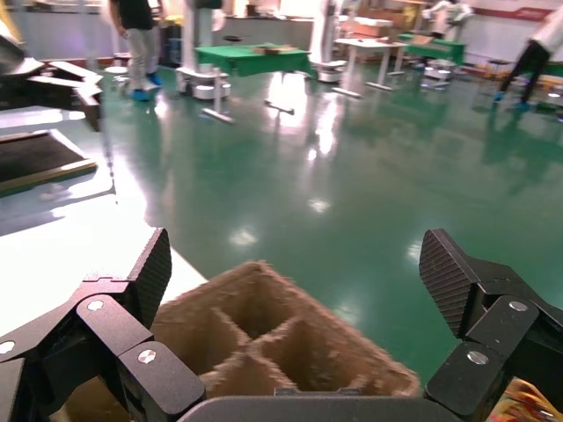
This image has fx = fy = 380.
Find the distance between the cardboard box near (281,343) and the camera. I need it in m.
About 0.478 metres.
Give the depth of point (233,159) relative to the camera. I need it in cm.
The camera is 322.1 centimetres from point (233,159).
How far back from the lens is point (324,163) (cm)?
Maybe 330.6 centimetres.
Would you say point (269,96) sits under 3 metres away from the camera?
no
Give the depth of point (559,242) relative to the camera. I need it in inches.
Point (559,242) sits about 101.5 inches away.
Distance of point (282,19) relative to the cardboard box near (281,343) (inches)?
Close to 266.1 inches.
